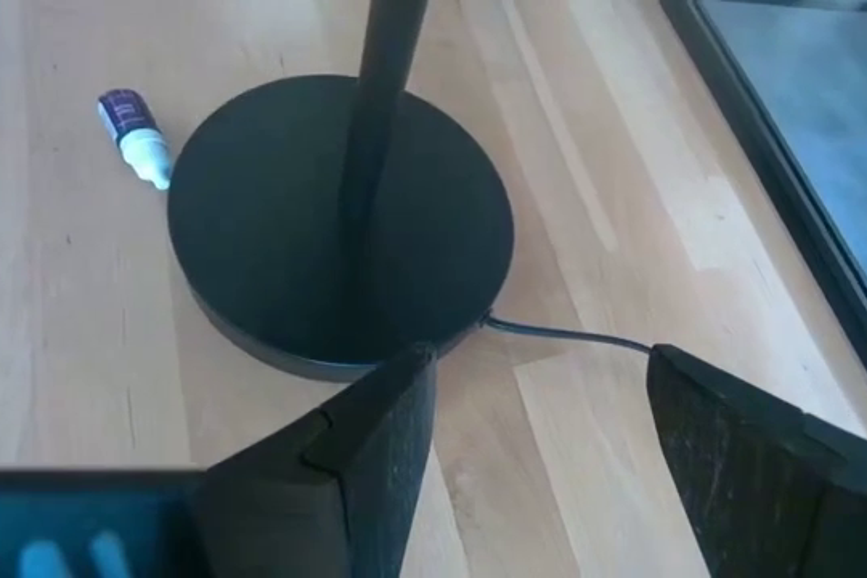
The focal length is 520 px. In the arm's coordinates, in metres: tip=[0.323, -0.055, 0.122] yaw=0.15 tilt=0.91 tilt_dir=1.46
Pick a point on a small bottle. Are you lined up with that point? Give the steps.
Small bottle: pixel (124, 111)
Going straight down, the gripper lands at: (417, 474)
Error right in the image ~ -0.147 m
Error up in the image ~ 0.142 m
Image right, in the arm's axes = (cos(yaw), sin(yaw)) = (cos(0.15), sin(0.15)) = (0.989, 0.149)
Image up, in the arm's axes = (-sin(yaw), cos(yaw)) = (-0.149, 0.989)
Move = error right * image right + error up * image up = -0.147 * (0.989, 0.149) + 0.142 * (-0.149, 0.989) = (-0.167, 0.119) m
Target = tip + move = (0.323, -0.055) + (-0.167, 0.119) = (0.156, 0.064) m
Distance to move = sqrt((-0.167)**2 + 0.119**2) = 0.205 m
Lined up (within 0.02 m)? 0.205 >= 0.02, so no
